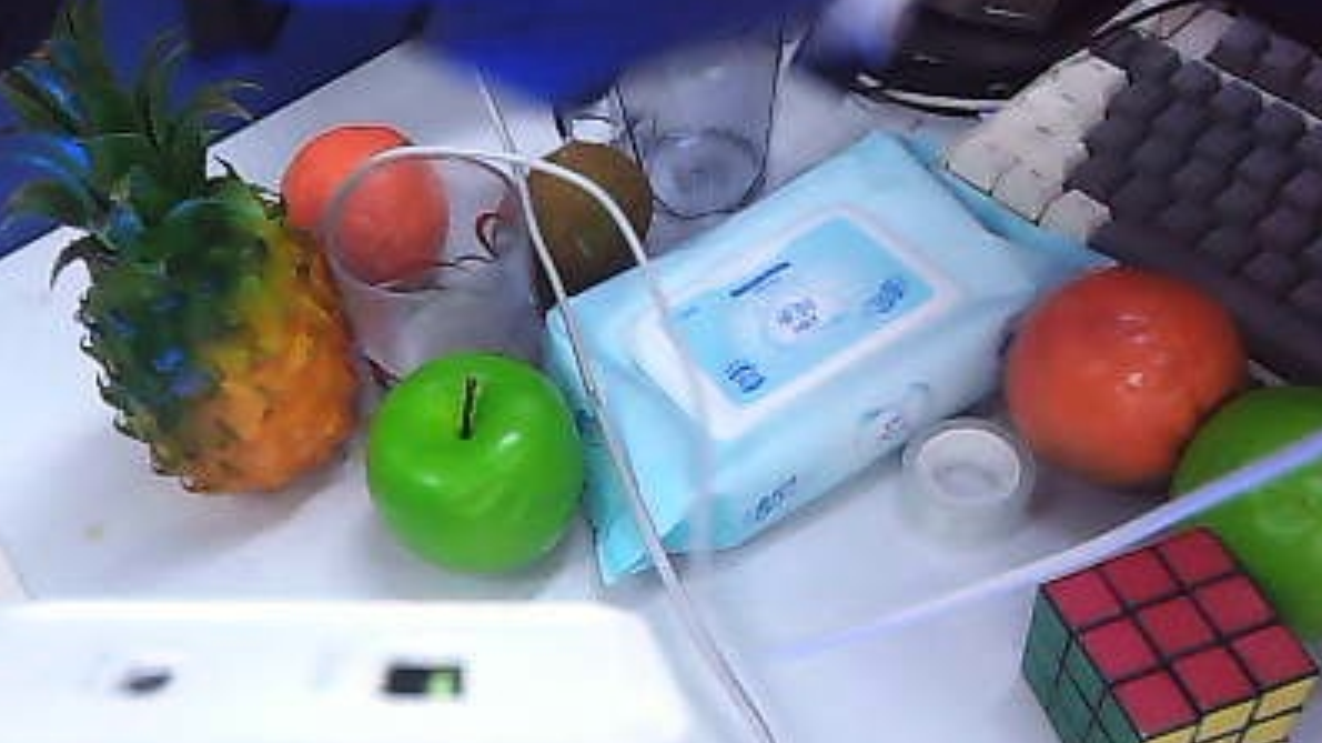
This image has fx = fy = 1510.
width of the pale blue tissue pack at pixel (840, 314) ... 16.4 cm.
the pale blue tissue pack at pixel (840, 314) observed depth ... 57.0 cm.
